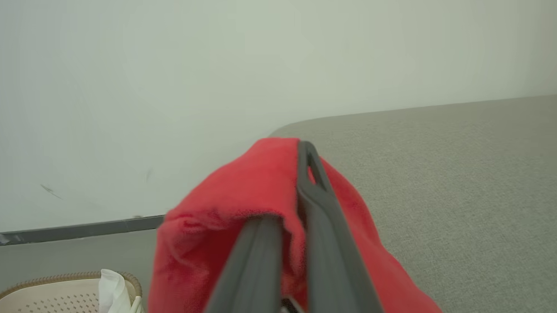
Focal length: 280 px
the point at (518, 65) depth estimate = 24.7 in
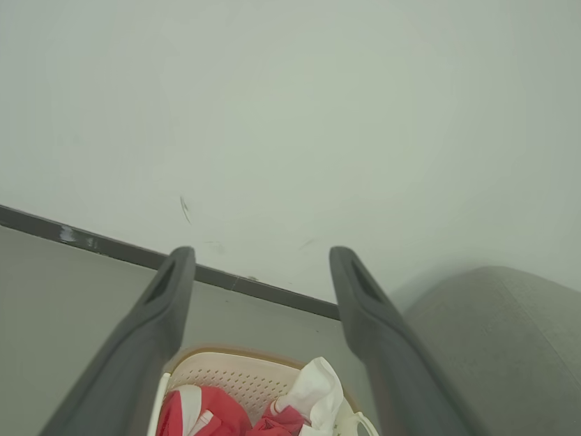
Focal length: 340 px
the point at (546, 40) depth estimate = 19.7 in
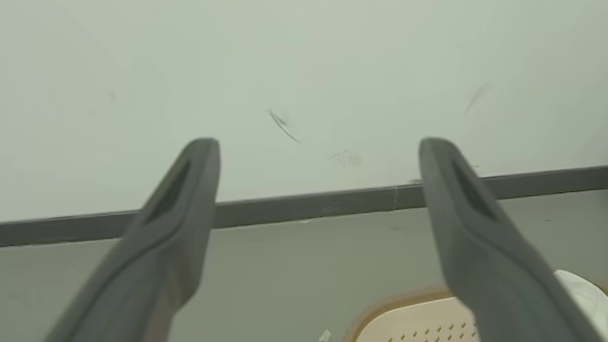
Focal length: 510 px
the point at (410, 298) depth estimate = 18.6 in
